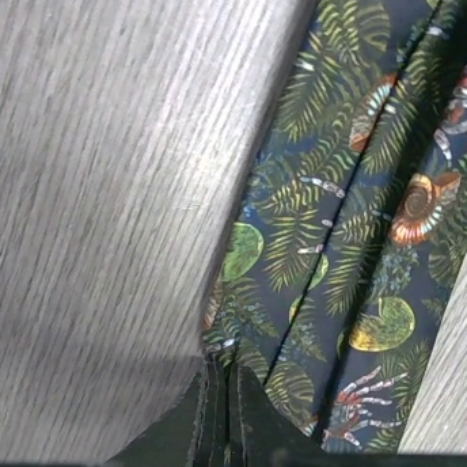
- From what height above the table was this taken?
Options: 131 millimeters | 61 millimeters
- 131 millimeters
